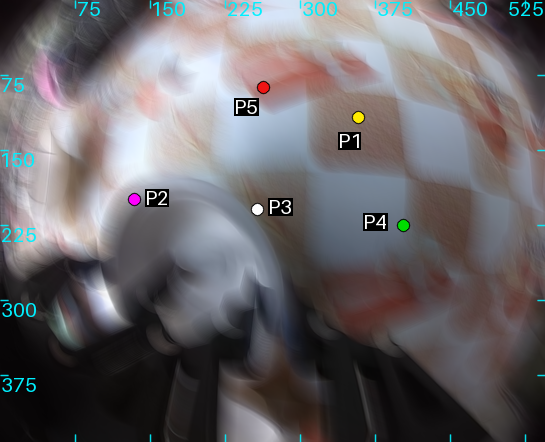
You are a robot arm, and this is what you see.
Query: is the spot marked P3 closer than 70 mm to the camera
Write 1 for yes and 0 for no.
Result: 0
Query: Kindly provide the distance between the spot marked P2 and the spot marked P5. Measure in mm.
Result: I'd say 115 mm.
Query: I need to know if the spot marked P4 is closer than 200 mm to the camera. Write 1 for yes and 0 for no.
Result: 1
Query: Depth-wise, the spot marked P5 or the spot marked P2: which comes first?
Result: The spot marked P2, I think.
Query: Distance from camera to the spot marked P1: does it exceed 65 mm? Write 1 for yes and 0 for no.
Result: 1
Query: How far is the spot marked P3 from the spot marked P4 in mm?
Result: Roughly 96 mm in a straight line.
